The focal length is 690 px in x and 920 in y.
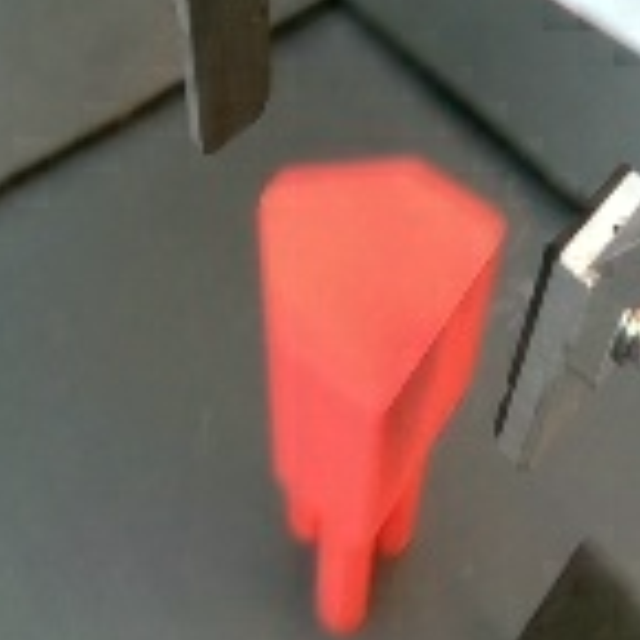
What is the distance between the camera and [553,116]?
0.316m

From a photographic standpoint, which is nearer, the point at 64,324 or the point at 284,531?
the point at 284,531

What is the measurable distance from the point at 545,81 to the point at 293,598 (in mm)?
209

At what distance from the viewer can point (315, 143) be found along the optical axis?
334 mm

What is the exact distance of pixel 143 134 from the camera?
13.21 inches

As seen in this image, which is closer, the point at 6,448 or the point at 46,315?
the point at 6,448

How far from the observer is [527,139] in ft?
1.068

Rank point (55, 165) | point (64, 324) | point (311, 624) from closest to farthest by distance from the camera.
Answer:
1. point (311, 624)
2. point (64, 324)
3. point (55, 165)

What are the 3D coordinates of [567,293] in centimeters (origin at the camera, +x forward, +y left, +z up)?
(11.0, -3.9, 0.3)

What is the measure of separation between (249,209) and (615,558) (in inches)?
7.16

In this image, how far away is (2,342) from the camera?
269 millimetres

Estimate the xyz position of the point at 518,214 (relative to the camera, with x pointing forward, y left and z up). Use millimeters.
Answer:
(312, -89, 35)

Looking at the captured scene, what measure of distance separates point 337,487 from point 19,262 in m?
0.193

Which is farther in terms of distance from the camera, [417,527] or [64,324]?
[64,324]

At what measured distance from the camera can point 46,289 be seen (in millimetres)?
284

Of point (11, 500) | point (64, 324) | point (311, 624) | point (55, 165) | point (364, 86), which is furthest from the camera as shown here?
point (364, 86)

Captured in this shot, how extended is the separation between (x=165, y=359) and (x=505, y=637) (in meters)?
0.144

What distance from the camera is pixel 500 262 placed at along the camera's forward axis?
0.296m

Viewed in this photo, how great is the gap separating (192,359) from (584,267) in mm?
184

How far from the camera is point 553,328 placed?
116 millimetres

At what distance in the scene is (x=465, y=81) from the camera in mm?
345

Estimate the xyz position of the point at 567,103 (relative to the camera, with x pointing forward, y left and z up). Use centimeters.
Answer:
(31.2, -10.9, 7.2)

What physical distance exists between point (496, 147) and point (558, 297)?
0.235 metres
